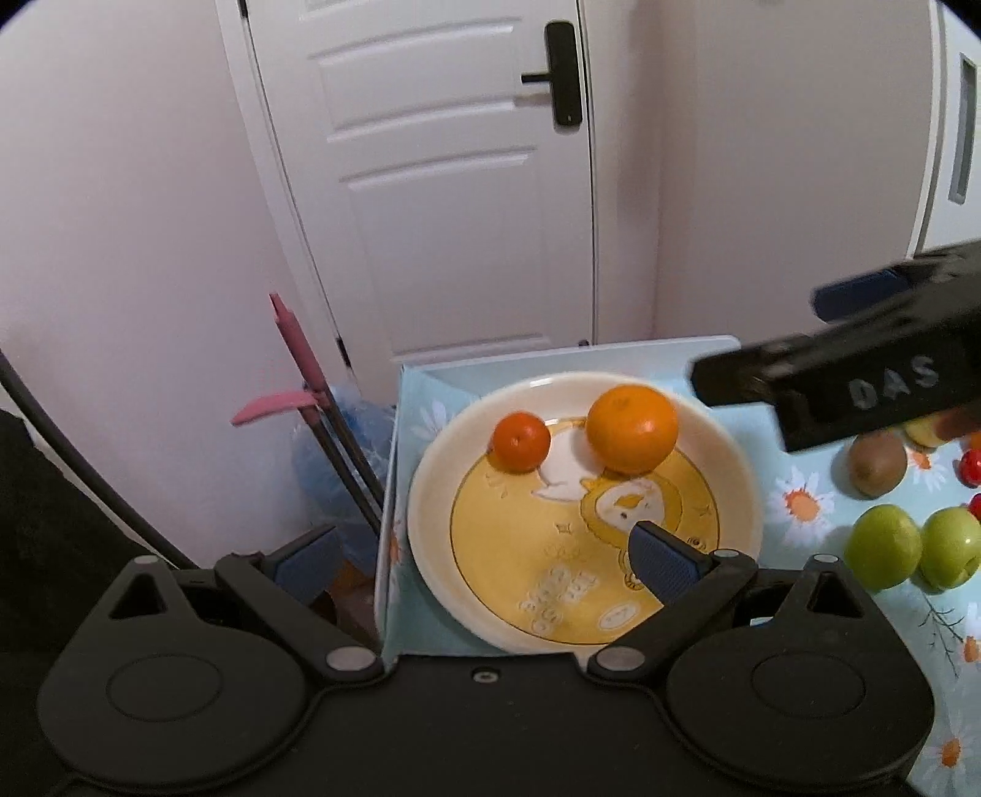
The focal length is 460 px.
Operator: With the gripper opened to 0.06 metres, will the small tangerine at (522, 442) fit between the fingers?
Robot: Yep
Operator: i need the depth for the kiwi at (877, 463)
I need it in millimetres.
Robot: 219
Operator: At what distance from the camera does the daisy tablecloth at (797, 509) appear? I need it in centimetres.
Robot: 24.3
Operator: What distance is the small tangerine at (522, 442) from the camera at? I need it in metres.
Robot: 0.273
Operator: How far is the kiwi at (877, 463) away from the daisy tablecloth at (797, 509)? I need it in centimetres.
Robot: 6.9
